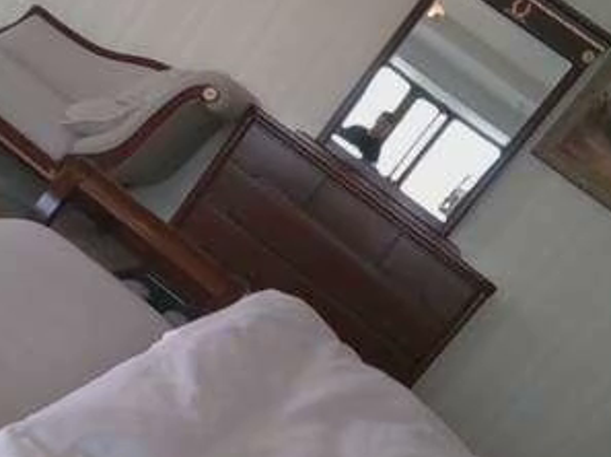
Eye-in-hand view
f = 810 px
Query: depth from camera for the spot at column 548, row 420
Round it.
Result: 3.6 m
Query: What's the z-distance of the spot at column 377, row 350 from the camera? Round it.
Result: 3.2 m
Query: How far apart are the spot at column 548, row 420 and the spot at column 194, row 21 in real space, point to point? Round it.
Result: 2.3 m
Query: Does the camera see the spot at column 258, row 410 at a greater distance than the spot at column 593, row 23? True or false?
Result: False
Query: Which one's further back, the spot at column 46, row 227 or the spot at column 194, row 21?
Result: The spot at column 194, row 21
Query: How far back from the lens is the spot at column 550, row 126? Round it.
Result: 3.6 m
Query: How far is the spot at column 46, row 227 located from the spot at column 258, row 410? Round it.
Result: 0.9 m
